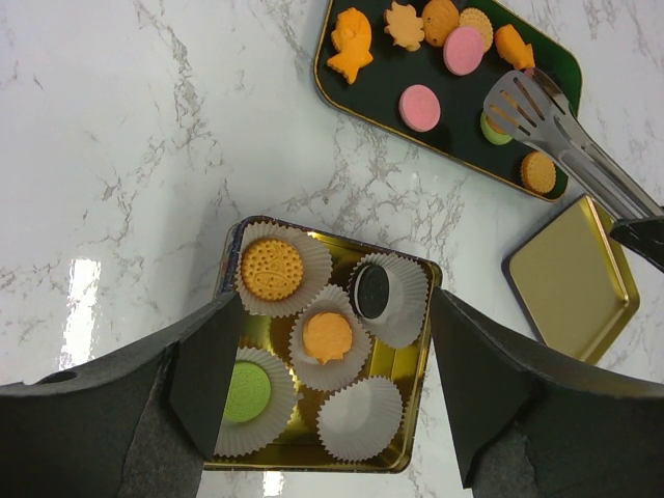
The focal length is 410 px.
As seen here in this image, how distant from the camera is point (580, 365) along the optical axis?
3.18 inches

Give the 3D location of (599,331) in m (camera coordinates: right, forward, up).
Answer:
(0.326, 0.502, -0.101)

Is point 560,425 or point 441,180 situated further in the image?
point 441,180

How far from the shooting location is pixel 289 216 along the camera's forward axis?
0.342 meters

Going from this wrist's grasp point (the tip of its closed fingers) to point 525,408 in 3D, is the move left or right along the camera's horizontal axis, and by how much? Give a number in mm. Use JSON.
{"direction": "right", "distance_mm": 36}

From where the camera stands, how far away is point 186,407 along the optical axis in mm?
97

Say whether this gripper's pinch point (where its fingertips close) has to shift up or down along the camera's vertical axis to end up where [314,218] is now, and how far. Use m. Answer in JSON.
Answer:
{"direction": "up", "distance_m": 0.046}

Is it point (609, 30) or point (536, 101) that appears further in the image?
point (609, 30)

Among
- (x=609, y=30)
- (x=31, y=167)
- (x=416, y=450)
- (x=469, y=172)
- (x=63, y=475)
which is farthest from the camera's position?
(x=609, y=30)

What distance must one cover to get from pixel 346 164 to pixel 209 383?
28.0cm

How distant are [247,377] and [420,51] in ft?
1.119

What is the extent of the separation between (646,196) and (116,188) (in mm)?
403

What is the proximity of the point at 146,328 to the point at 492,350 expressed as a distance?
270 millimetres

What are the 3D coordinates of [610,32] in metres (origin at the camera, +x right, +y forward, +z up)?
(0.363, 0.536, 0.291)

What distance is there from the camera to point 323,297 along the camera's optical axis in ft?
1.061

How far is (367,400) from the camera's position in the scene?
1.125 ft

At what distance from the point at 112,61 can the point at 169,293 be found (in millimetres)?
172

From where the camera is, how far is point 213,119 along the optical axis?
0.318 metres

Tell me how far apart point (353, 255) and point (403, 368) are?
0.105 metres

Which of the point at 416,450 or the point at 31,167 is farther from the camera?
the point at 416,450

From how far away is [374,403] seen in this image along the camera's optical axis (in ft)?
1.127

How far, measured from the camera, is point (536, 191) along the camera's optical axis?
0.447 metres

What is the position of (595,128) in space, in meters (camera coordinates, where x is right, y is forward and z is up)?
(0.329, 0.514, 0.157)

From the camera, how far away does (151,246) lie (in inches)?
11.69

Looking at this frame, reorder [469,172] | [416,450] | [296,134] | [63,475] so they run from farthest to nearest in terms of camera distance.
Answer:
1. [469,172]
2. [416,450]
3. [296,134]
4. [63,475]

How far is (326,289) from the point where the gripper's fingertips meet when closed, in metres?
0.172

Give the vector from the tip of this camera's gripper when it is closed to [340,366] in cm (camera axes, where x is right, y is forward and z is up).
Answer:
(0.4, 17.9, -7.5)
